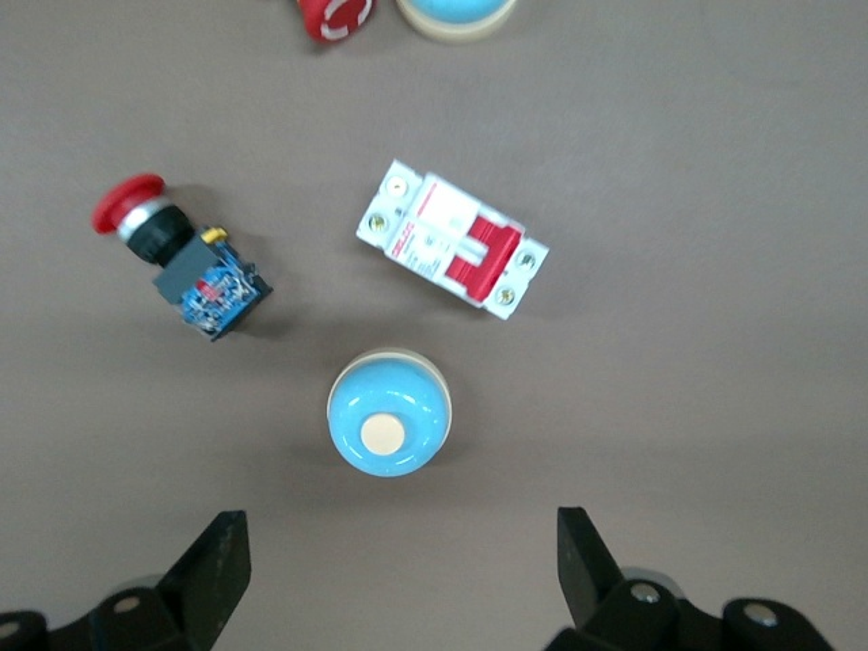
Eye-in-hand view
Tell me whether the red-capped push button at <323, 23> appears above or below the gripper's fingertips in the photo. above
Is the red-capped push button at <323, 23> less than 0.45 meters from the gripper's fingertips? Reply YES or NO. YES
